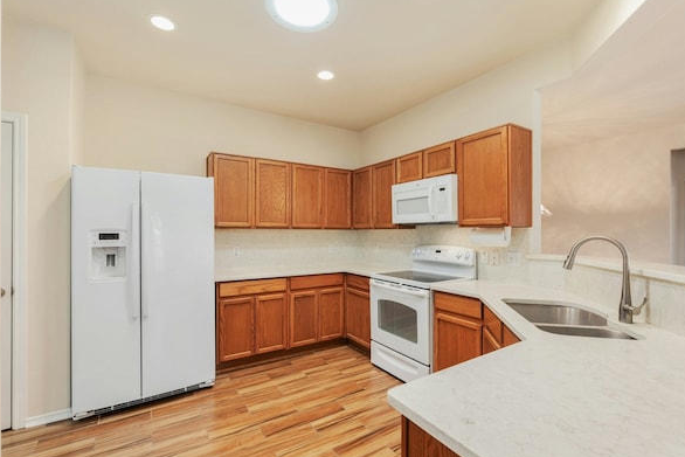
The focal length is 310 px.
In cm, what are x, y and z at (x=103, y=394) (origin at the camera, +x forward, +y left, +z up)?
(222, 171, -119)

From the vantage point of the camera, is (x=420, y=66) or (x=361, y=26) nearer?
(x=361, y=26)

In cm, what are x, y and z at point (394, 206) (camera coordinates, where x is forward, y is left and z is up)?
(330, -56, 23)

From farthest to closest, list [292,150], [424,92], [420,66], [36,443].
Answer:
[292,150], [424,92], [420,66], [36,443]

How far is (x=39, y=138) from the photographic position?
2.23 metres

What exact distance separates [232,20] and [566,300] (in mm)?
2861

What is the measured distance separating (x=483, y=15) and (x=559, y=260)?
1779mm

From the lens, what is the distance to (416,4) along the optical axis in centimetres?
199

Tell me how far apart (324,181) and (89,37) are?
2.38 m

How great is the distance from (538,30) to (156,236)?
3.23 metres

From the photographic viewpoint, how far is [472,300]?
2166 millimetres

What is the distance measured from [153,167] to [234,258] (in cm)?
122

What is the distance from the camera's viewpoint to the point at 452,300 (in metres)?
2.32

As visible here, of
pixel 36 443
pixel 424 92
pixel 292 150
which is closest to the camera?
pixel 36 443

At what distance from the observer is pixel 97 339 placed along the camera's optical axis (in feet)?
7.29

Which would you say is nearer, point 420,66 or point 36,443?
point 36,443

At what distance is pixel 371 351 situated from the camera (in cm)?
309

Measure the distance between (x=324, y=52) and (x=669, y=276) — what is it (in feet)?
8.35

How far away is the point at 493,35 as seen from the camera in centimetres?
231

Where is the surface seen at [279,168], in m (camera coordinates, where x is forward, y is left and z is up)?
(3.53, 0.70, 0.67)

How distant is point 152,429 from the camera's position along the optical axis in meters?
2.09

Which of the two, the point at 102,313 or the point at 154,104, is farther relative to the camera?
the point at 154,104

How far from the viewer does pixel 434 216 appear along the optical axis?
283 centimetres
